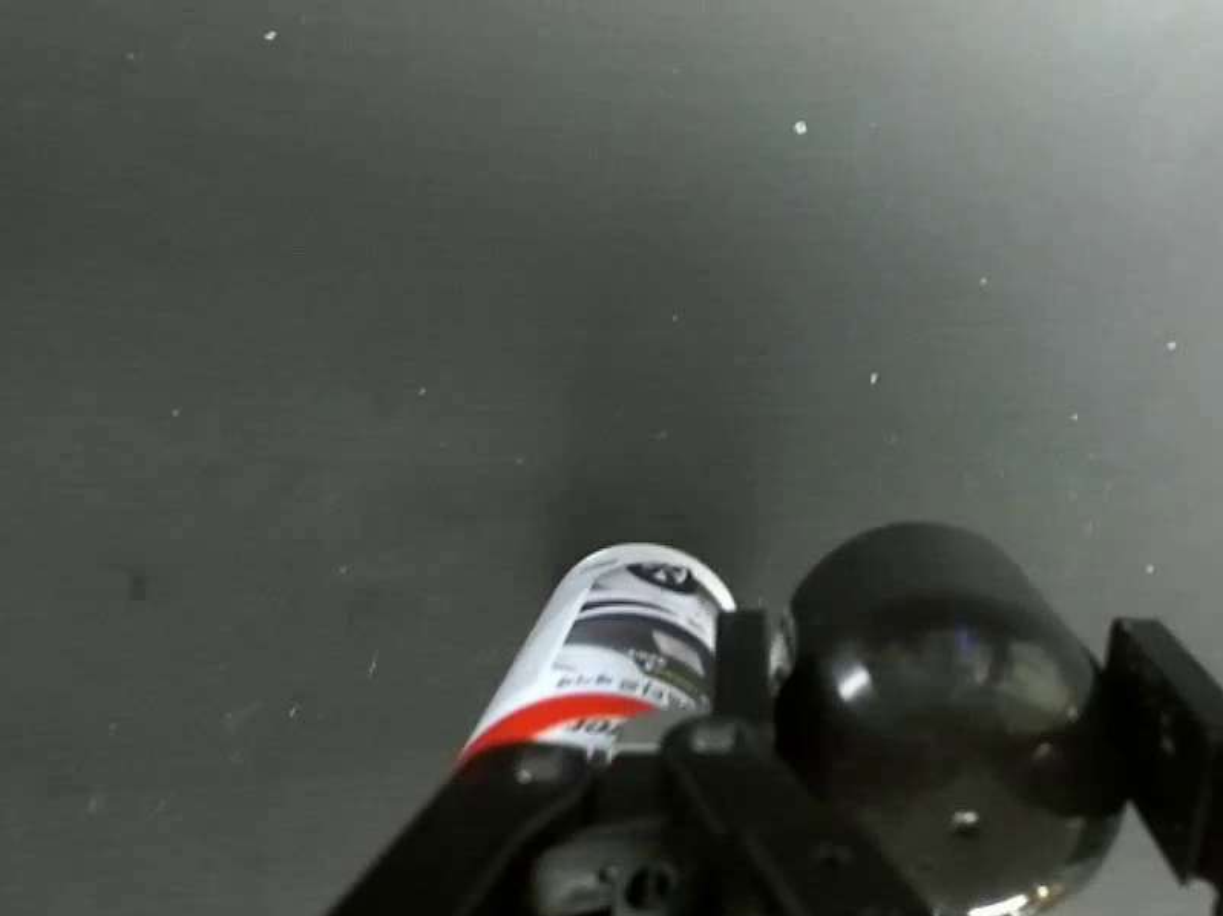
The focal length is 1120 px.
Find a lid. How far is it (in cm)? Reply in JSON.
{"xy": [935, 691], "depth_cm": 15.0}
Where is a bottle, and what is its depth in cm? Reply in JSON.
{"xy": [606, 650], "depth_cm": 23.2}
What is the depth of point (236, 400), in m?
0.28
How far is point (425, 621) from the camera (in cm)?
30.5
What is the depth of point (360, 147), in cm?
26.0
